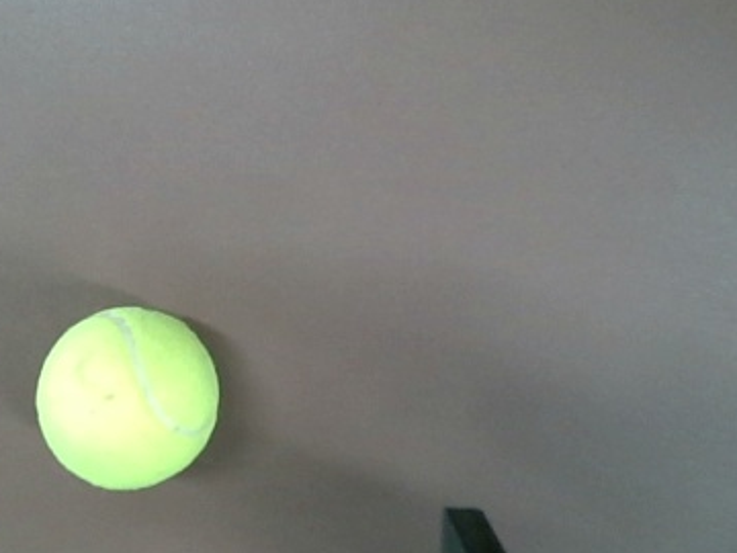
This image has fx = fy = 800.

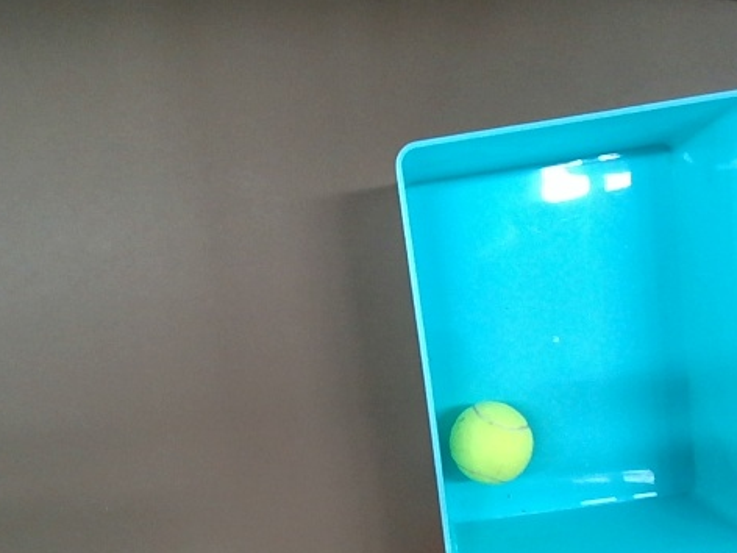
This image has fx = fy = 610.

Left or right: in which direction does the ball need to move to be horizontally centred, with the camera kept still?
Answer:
Left.
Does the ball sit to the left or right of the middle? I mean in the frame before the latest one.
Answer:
Left.
